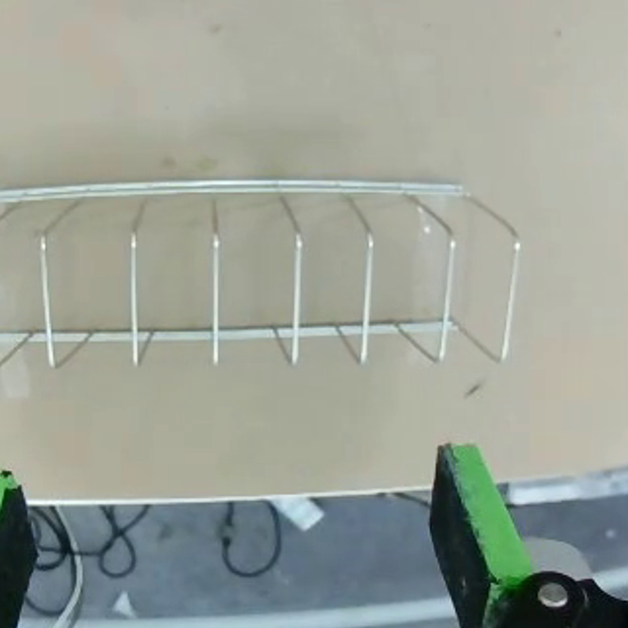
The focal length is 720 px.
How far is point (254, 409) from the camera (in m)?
0.45
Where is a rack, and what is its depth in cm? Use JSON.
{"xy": [140, 265], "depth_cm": 42.1}
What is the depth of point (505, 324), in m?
0.44
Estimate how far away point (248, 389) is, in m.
0.45
